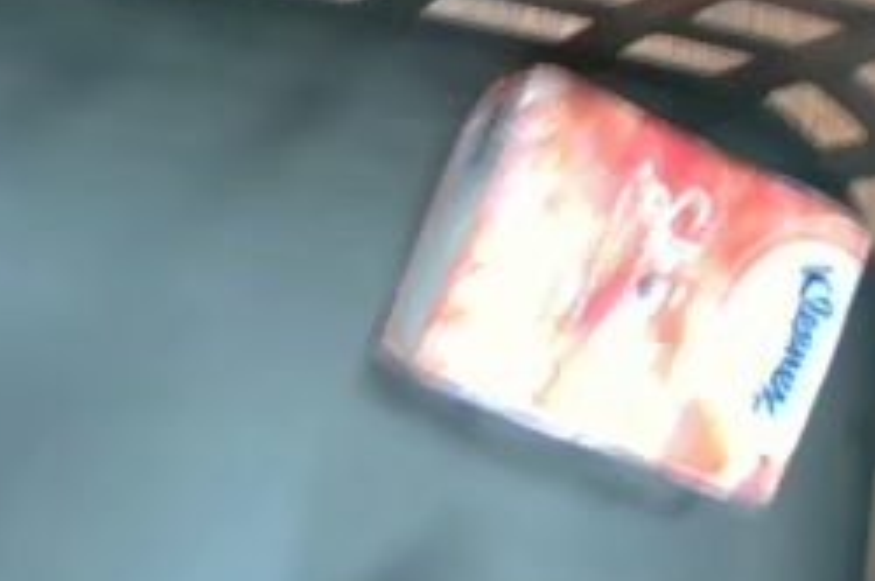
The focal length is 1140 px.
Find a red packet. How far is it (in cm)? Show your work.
Position in the image: (631, 278)
Opposite edges: (436, 203), (825, 370)
Apparent span = sqrt((825 - 436)^2 + (370 - 203)^2) = 423 px
True span: about 7.4 cm
Distance from the camera = focal length * true span / apparent span = 1140 * 7.4 / 423 = 19.9 cm
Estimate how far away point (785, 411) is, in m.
0.20
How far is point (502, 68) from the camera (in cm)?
20.1
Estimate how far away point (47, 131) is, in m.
0.18
